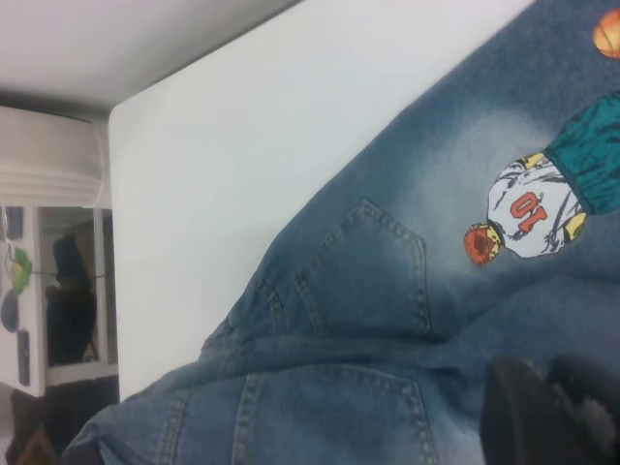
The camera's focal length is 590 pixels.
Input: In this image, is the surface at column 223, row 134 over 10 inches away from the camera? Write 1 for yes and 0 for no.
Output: 1
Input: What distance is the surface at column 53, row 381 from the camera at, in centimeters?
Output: 160.9 centimeters
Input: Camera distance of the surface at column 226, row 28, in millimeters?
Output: 703 millimeters
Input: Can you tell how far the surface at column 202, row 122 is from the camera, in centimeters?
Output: 66.6 centimeters
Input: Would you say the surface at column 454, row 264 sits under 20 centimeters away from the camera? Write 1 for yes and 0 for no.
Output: 0
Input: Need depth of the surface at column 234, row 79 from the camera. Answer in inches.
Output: 24.4 inches
